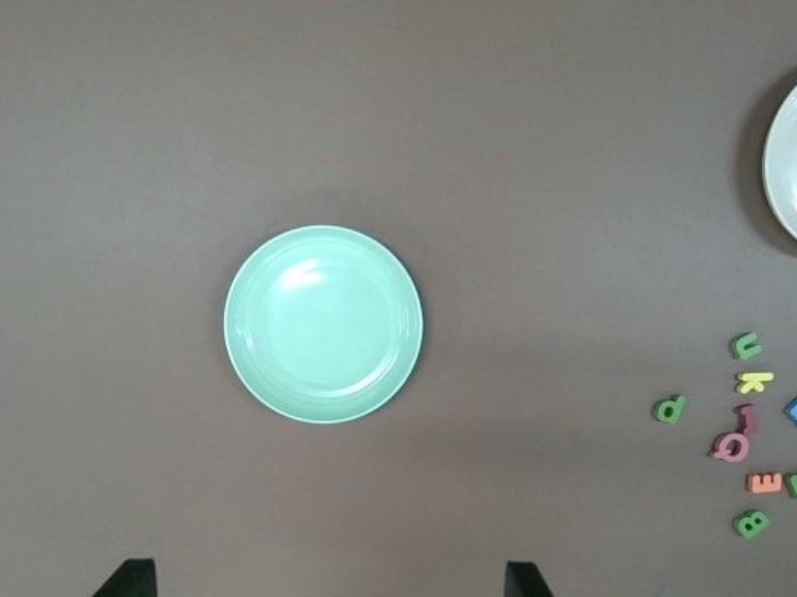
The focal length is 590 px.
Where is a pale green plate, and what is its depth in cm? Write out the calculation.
Pixel: (323, 323)
Opposite edges: (223, 325), (422, 325)
Span in pixels = 422 - 223 = 199 px
Real span ≈ 20.2 cm
Distance = focal length * real span / span in pixels = 590 * 20.2 / 199 = 59.9 cm
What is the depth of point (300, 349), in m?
0.621
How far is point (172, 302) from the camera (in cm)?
61.6
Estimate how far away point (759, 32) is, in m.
0.580
